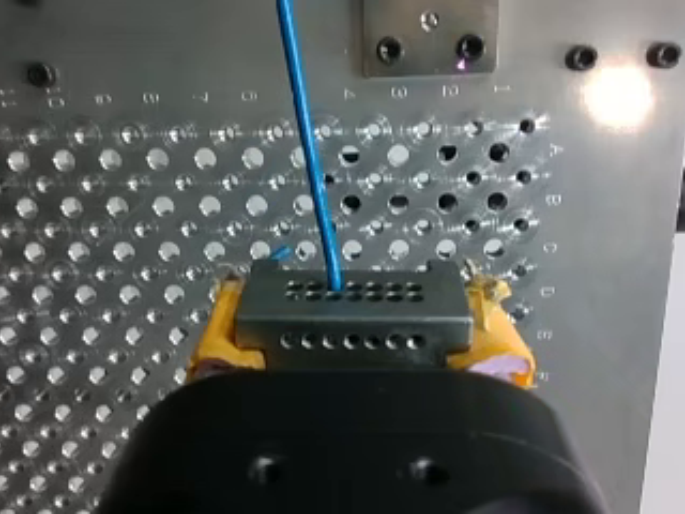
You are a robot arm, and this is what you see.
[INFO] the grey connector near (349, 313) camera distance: 11.7 cm
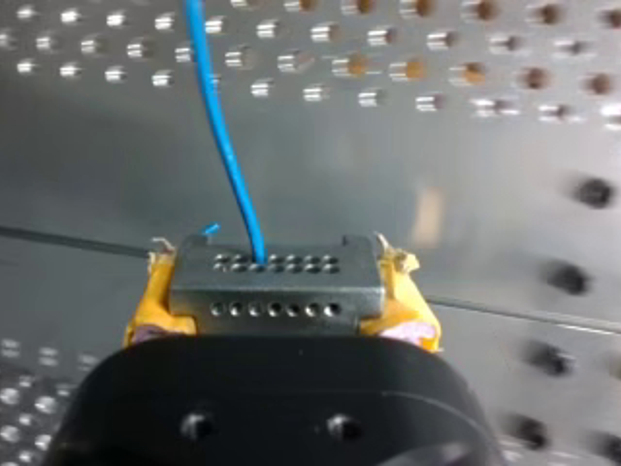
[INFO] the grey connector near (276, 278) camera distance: 12.0 cm
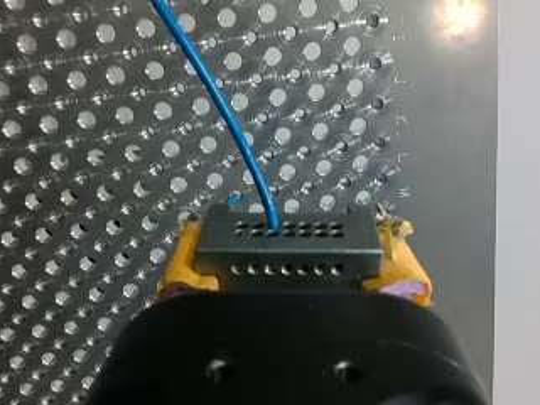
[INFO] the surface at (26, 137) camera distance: 27.9 cm
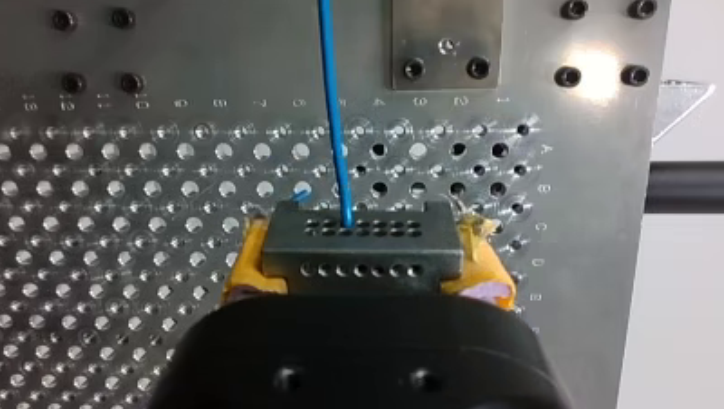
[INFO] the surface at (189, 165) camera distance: 29.1 cm
